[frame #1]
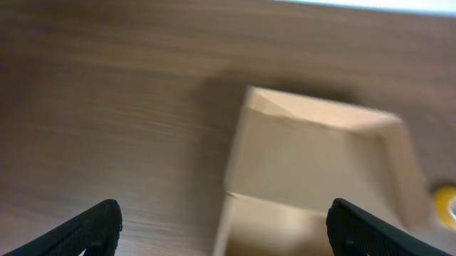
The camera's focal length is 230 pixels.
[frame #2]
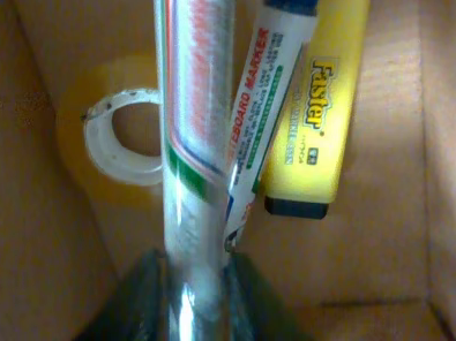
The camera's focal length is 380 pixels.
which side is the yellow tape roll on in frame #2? left
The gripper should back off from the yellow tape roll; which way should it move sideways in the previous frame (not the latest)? left
